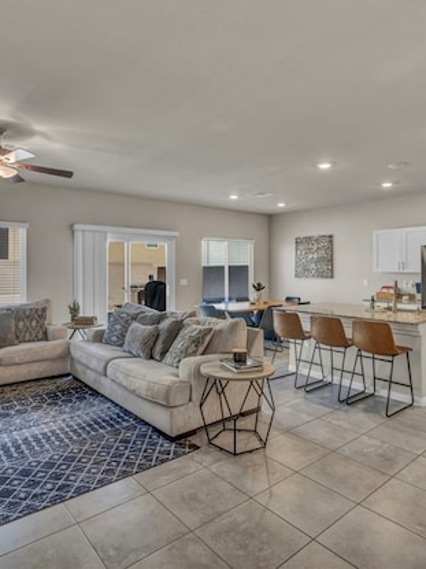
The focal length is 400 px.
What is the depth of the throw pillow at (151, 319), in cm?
460.5
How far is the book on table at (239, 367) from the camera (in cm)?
317.4
